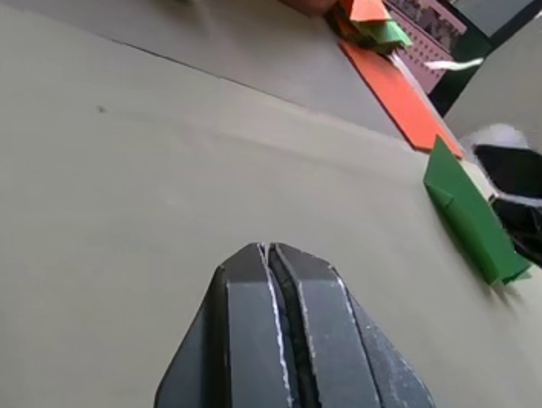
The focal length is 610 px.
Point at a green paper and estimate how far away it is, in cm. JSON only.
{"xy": [470, 220], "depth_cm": 50.0}
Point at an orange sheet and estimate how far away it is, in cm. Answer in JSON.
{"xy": [412, 114], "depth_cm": 65.4}
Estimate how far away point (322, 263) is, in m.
0.084
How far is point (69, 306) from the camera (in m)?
0.204
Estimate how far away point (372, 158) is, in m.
0.493
